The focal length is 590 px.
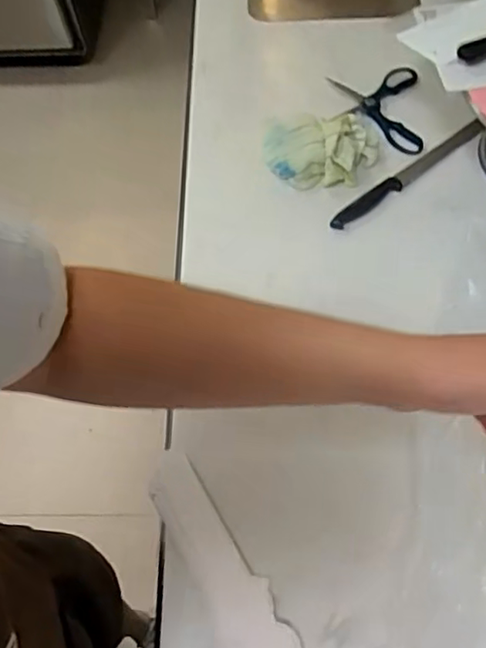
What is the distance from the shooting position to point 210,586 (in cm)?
58.3

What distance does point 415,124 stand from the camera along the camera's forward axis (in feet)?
2.908

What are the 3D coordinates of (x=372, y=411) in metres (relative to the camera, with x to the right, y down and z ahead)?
(0.142, 0.097, 0.636)

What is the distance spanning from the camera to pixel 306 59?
95.8 centimetres

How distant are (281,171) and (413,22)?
25.4cm

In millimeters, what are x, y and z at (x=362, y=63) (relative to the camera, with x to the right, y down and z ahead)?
(184, -391, 922)

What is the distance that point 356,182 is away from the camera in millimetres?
830

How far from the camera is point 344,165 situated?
0.826m

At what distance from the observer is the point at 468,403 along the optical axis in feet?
1.134

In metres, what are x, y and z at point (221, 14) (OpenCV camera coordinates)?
(-0.031, -0.502, 1.009)

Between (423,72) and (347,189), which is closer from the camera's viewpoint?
(347,189)

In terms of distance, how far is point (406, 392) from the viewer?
35.2 cm

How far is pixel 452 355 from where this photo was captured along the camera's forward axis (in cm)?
35.5

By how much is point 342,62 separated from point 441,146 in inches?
7.97

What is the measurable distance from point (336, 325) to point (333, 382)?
0.035 metres

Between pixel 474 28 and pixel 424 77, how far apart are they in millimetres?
165

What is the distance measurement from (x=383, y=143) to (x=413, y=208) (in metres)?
0.112

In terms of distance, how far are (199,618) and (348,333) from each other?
1.237 ft

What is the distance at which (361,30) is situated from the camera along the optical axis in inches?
37.81
